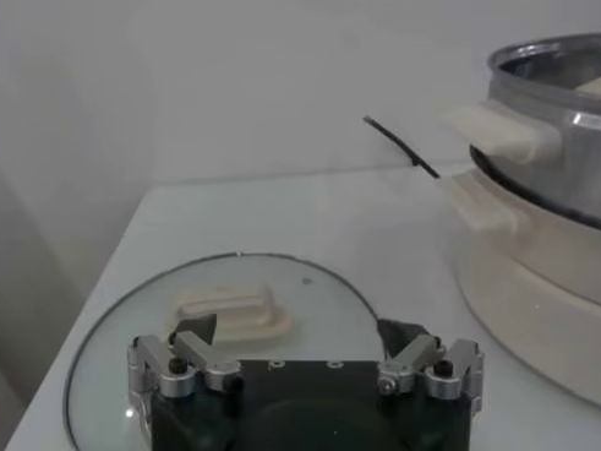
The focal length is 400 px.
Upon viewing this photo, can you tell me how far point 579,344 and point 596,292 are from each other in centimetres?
4.7

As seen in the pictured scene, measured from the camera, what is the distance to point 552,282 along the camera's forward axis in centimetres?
30.6

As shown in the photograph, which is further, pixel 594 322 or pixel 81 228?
pixel 81 228

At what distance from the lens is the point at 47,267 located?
0.723 m

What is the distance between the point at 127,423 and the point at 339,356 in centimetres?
18.0

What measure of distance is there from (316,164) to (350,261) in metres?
0.241

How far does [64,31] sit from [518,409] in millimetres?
674

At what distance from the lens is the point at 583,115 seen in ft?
0.813

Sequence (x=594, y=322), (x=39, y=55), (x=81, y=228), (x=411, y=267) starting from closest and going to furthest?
1. (x=594, y=322)
2. (x=411, y=267)
3. (x=39, y=55)
4. (x=81, y=228)

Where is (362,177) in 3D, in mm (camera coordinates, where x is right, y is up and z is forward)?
(99, 78, 656)

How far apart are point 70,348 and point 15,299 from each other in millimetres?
525

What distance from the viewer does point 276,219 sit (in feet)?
1.833

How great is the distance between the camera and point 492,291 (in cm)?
36.1

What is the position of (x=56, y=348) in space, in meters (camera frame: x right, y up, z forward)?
(-0.524, -0.264, 0.831)

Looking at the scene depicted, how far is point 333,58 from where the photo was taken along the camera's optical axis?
58.3 cm

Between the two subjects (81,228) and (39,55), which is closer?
(39,55)

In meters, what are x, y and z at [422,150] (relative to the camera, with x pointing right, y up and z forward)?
(0.199, 0.123, 0.672)

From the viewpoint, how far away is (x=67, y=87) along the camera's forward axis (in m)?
0.568

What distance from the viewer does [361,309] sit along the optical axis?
0.404m

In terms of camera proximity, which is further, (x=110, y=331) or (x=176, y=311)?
(x=110, y=331)

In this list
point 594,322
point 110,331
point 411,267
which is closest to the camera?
point 594,322

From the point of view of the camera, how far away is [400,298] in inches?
16.60

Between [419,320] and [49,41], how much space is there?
59.5cm
